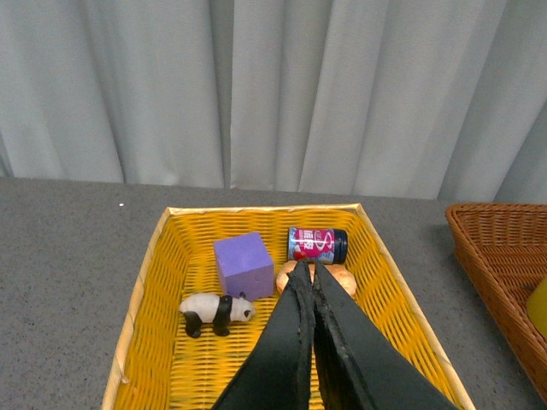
Estimate depth: pixel 124,135. Measure in inches. 23 inches
depth of pixel 317,86
Measure in inches. 21 inches
Tell me how far into the scene pixel 92,161 sits, measured from the camera. Measure in inches. 23 inches
Depth estimate for pixel 143,237, please. Measure in inches. 20 inches
Pixel 134,313 vs pixel 451,99: is the first one farther from the camera? no
Taking depth into account, what's the distance between pixel 451,99 and pixel 317,86 (inches)? 8 inches
